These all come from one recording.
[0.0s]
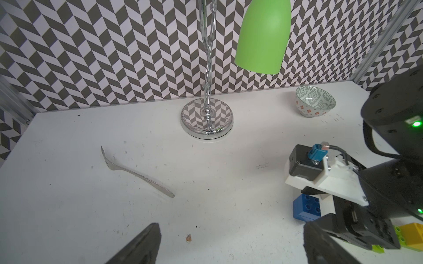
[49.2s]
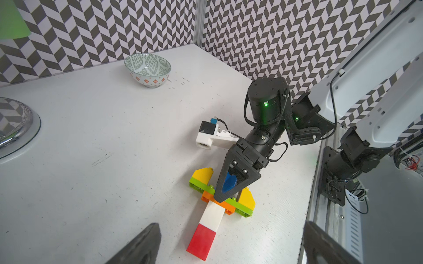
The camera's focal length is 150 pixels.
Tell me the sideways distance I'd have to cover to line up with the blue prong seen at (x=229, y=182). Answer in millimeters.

11 to the right

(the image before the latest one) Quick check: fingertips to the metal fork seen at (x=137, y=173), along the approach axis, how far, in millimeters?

175

